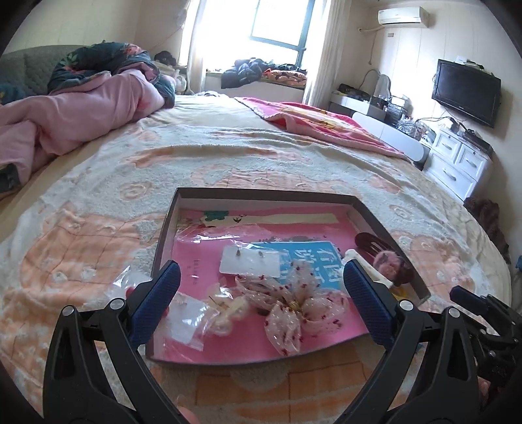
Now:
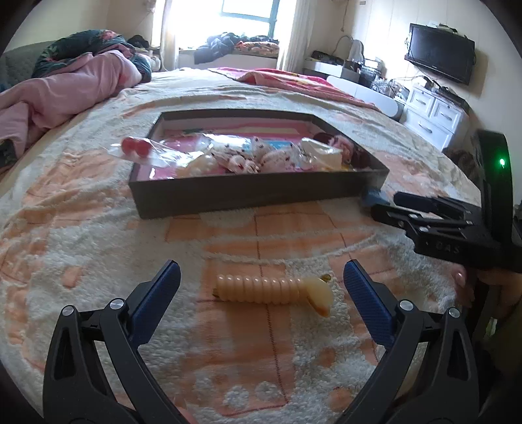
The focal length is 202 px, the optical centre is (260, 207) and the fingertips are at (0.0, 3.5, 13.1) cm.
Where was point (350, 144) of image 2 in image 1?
[398, 263]
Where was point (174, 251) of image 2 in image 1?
[206, 414]
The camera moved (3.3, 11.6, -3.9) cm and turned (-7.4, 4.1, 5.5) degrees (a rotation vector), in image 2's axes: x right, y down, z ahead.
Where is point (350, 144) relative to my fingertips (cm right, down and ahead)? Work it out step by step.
Same point in image 1: (398, 263)
Lens distortion: too large to triangulate
Depth ≈ 25.7 cm
Right of the camera ≈ 12.9 cm
Down from the camera ≈ -9.1 cm
Offset = (right, down, depth) − fingertips = (12.9, -9.1, 25.7) − (0.0, 3.5, 13.1) = (12.9, -12.6, 12.6) cm
Between the fingers? no
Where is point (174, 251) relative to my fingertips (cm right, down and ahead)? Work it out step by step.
Same point in image 1: (206, 414)
Lens distortion: too large to triangulate
Depth ≈ 14.1 cm
Right of the camera ≈ -6.5 cm
Down from the camera ≈ 3.4 cm
Offset = (right, down, depth) − fingertips = (-6.5, 3.4, 14.1) − (0.0, 3.5, 13.1) = (-6.5, -0.1, 1.0) cm
Between the fingers? no
